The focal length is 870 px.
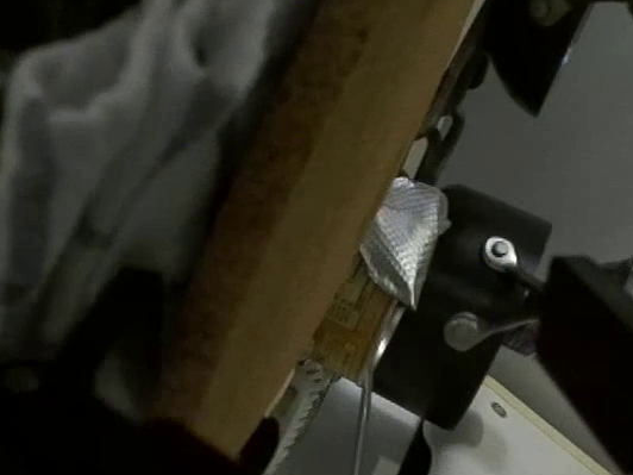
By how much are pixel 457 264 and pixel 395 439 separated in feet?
0.782

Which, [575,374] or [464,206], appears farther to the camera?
[464,206]

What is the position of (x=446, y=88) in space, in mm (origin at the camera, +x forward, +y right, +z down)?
(508, 72, -85)

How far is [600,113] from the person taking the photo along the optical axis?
751 mm

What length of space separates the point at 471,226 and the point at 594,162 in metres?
0.211

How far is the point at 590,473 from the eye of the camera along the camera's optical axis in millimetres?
843

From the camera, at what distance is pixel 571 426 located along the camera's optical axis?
86.3 centimetres

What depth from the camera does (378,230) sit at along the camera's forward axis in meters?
0.380

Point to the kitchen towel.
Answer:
(125, 150)

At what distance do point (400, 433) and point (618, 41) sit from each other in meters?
0.365

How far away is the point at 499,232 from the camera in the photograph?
607 mm

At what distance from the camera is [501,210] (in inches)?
24.81

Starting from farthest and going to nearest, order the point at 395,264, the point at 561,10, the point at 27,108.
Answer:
the point at 561,10 > the point at 395,264 > the point at 27,108

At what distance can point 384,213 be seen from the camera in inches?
15.17

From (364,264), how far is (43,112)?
291 millimetres

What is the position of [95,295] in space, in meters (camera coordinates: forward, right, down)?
(0.133, -0.034, 0.009)

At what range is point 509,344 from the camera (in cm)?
69.0

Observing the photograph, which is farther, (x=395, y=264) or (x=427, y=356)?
(x=427, y=356)
